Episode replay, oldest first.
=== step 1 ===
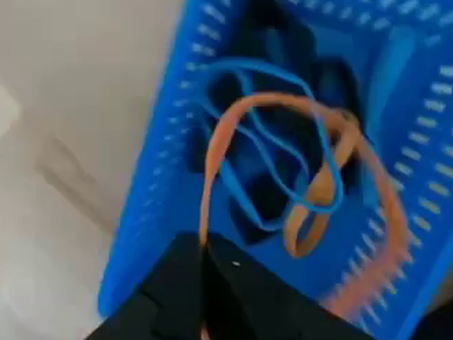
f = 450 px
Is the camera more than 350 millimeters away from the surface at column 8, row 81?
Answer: No.
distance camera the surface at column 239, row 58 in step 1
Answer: 178 millimeters.
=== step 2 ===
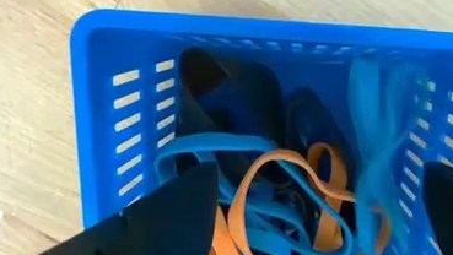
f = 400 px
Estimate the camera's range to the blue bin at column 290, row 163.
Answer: 131 millimeters.
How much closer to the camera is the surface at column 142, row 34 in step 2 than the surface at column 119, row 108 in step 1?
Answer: 101 millimeters.
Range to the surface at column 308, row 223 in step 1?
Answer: 220 millimeters.
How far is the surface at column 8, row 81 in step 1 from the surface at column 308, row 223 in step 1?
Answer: 161 millimeters.
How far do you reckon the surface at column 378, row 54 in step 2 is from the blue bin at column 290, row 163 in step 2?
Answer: 45 millimeters.
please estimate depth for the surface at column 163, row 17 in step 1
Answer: 203 millimeters.
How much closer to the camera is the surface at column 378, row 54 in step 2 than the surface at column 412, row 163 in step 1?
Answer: 82 millimeters.
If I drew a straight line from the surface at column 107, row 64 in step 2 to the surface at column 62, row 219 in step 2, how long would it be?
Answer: 108 millimeters.
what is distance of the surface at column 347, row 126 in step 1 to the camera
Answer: 186 millimeters.
